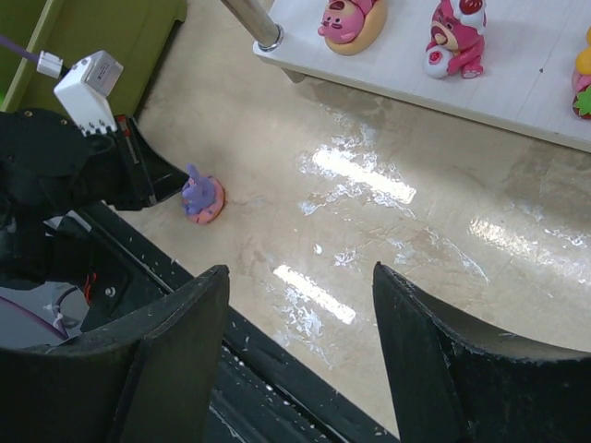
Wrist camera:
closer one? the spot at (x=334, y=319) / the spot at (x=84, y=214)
spot at (x=334, y=319)
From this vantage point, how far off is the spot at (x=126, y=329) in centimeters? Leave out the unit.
8
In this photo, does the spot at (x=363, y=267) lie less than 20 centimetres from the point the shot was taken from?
no
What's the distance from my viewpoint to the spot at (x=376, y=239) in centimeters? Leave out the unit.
35
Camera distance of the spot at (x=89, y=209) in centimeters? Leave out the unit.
58
